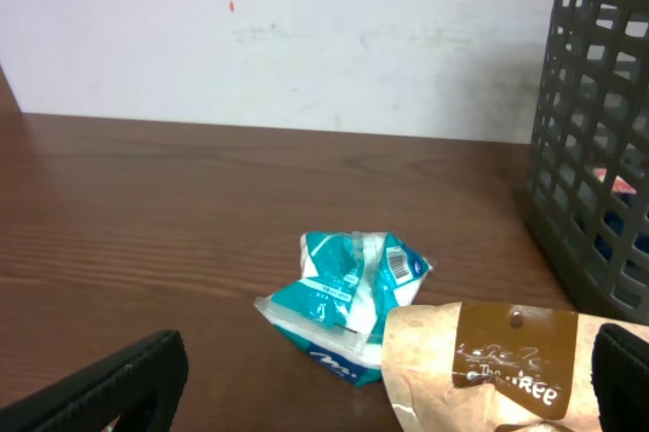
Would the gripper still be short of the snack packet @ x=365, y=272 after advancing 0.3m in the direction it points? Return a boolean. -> false
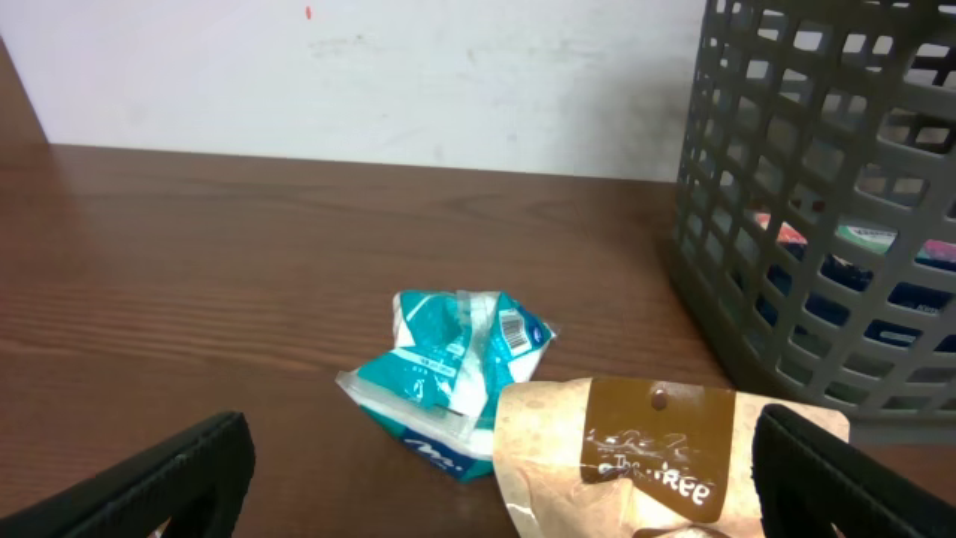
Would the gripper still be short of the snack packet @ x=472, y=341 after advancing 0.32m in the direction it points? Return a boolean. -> false
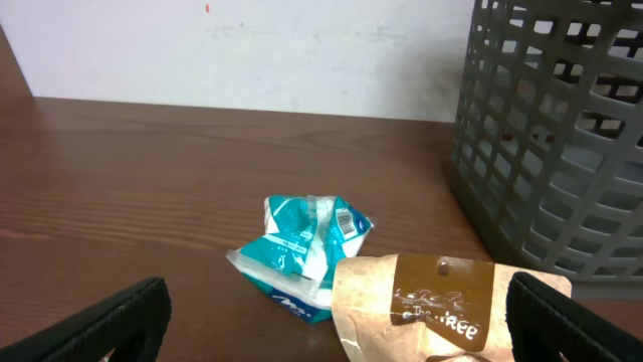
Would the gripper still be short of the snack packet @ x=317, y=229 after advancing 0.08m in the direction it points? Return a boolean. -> true
